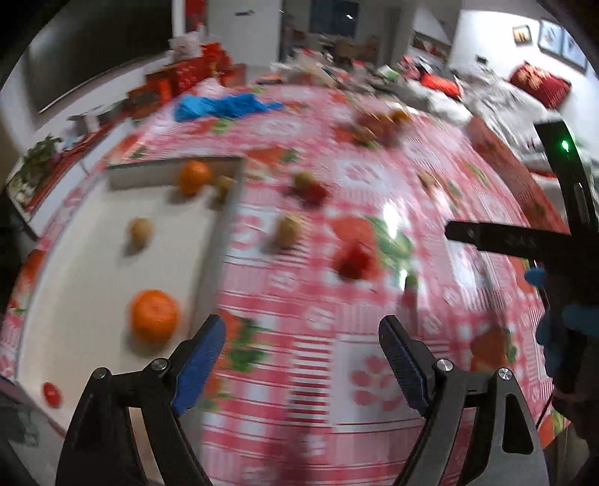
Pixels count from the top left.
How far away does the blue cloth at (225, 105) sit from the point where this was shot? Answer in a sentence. From the lens, the blue cloth at (225, 105) is about 38.2 centimetres away.
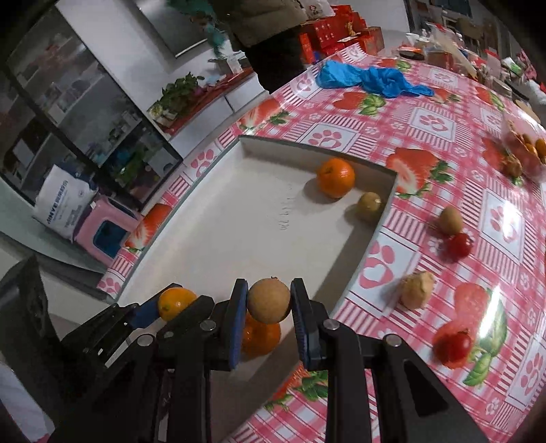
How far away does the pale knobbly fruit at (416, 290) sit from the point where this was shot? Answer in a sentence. From the lens, the pale knobbly fruit at (416, 290) is about 11.7 centimetres away.
